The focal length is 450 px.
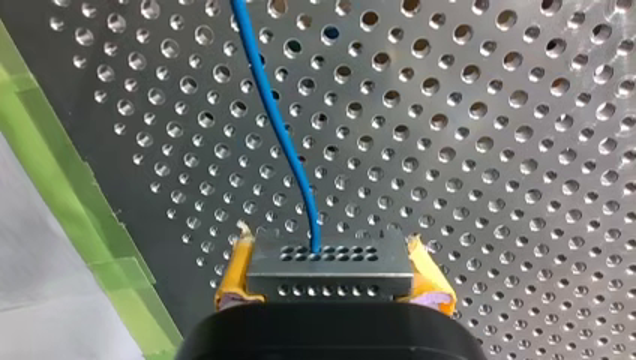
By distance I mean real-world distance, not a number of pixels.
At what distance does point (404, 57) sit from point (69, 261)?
26.3 cm

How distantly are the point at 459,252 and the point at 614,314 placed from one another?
11.6 cm

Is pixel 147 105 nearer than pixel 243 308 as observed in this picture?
No

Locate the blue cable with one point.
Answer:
[278,128]

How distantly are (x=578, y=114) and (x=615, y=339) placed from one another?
176 mm

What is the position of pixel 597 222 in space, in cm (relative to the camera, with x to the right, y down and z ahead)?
(16.4, 1.8, 26.8)

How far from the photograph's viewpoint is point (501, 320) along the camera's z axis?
12.21 inches

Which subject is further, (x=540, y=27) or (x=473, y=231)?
(x=473, y=231)

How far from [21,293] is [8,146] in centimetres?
13.2

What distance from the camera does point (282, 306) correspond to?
0.269 feet

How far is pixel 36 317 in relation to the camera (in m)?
0.356

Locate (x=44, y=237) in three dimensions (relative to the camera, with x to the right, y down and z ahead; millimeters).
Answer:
(-188, 31, 309)

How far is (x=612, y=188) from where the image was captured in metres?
0.252

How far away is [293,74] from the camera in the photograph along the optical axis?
0.767ft

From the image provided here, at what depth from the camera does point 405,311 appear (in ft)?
0.263

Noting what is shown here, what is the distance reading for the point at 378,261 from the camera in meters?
0.116

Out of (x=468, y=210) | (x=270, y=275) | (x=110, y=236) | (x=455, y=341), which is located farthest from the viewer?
(x=110, y=236)

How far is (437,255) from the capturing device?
286mm
